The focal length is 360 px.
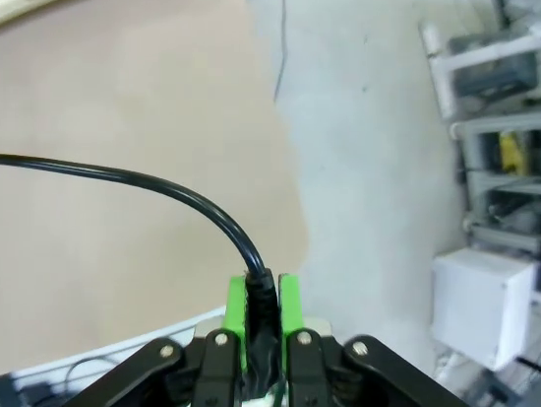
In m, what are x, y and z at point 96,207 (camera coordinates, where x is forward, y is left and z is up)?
(0.372, 0.196, -0.005)

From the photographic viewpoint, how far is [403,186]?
5.296 feet

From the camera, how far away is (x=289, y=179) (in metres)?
0.444

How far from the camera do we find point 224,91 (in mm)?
407

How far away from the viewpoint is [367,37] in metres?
1.479

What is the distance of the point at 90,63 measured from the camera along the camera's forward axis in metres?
0.351

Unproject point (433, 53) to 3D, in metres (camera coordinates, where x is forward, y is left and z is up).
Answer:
(1.583, -0.836, 0.756)

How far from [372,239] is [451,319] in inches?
26.31

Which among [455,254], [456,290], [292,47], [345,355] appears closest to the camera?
[345,355]

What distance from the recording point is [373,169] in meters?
1.547

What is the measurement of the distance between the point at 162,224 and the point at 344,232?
1219 millimetres

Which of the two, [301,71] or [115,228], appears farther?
[301,71]

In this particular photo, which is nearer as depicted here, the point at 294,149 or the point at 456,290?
the point at 294,149

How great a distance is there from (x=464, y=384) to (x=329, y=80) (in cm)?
213.3

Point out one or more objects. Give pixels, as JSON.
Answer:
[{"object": "cable", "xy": [167, 189]}]

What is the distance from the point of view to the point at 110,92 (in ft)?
1.193

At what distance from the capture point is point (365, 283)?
62.79 inches

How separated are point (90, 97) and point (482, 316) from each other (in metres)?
1.758
